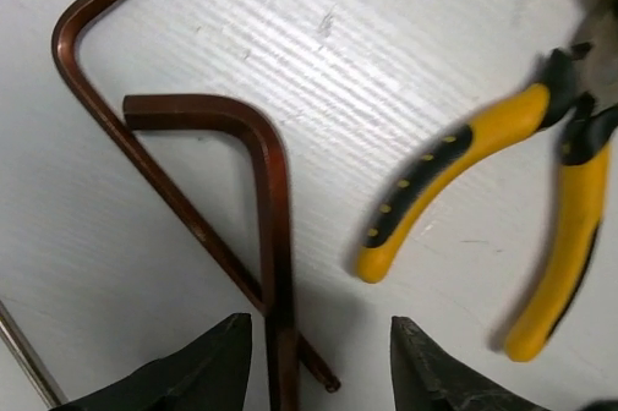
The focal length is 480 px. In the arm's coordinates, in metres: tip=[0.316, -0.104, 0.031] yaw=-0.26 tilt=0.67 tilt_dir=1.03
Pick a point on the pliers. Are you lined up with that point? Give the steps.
Pliers: at (468, 164)
Where the gripper would land if it went straight down: (308, 306)
Offset right in the picture: about 0.050 m
Offset up in the picture: about 0.049 m
Picture right, in the arm's axes = (cos(yaw), sin(yaw)) = (cos(-0.26), sin(-0.26)) = (0.966, -0.257)
Picture up, in the arm's axes = (-sin(yaw), cos(yaw)) = (0.257, 0.966)
Move = offset right * picture right + offset up * picture up = 0.050 * (0.966, -0.257) + 0.049 * (0.257, 0.966) = (0.061, 0.034) m
Target = tip + move = (0.316, -0.104) + (0.061, 0.034) = (0.377, -0.070) m
Length of the move = sqrt(0.061^2 + 0.034^2) = 0.070 m
Lined up (within 0.02 m)? 0.070 >= 0.02, so no
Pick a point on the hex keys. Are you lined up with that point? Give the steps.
Hex keys: at (272, 219)
Where the gripper would land if it went straight down: (308, 306)
Offset right in the picture: about -0.013 m
Offset up in the picture: about 0.033 m
Picture right, in the arm's axes = (cos(yaw), sin(yaw)) = (cos(-0.26), sin(-0.26)) = (0.966, -0.257)
Picture up, in the arm's axes = (-sin(yaw), cos(yaw)) = (0.257, 0.966)
Move = offset right * picture right + offset up * picture up = -0.013 * (0.966, -0.257) + 0.033 * (0.257, 0.966) = (-0.004, 0.035) m
Target = tip + move = (0.316, -0.104) + (-0.004, 0.035) = (0.312, -0.069) m
Length of the move = sqrt((-0.004)^2 + 0.035^2) = 0.035 m
Lined up (within 0.02 m)? 0.035 >= 0.02, so no
